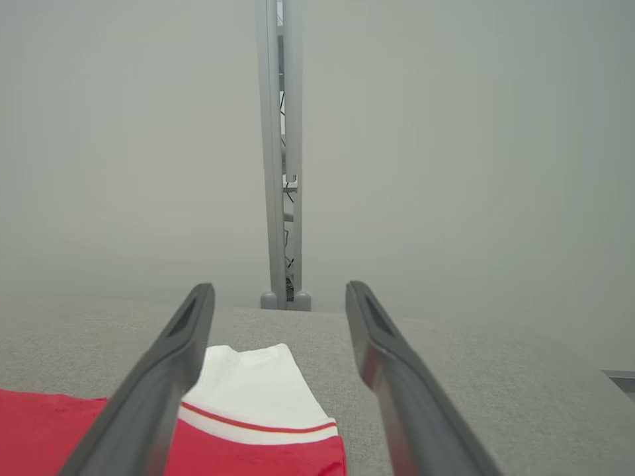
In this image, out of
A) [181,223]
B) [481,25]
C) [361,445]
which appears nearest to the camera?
[361,445]

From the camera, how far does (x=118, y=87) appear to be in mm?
576

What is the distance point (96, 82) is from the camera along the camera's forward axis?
1.878 ft

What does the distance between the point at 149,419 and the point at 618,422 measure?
375mm

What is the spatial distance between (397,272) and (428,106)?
12.00 inches

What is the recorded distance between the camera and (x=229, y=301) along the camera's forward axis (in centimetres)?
70.1

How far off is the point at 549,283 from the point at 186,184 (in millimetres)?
742

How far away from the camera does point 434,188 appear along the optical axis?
24.97 inches

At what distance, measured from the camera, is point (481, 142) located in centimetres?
61.0

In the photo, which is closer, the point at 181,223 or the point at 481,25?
the point at 481,25

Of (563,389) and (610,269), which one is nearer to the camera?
(563,389)

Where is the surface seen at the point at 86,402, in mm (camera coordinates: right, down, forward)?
(-191, 136, 236)

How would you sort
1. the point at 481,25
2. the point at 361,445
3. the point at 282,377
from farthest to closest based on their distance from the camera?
the point at 481,25 > the point at 282,377 > the point at 361,445

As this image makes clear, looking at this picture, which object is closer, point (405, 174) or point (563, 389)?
point (563, 389)

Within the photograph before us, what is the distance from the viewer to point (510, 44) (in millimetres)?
568

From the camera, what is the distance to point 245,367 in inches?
11.56

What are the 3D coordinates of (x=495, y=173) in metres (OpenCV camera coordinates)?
(0.310, -0.112, 0.626)

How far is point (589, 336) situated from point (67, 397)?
916mm

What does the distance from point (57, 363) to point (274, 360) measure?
219mm

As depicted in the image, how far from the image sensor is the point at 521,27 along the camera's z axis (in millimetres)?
561

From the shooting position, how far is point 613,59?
0.574 meters

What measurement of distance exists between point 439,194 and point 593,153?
258mm

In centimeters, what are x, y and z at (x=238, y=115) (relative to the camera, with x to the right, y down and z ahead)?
(-14.5, -22.2, 59.6)
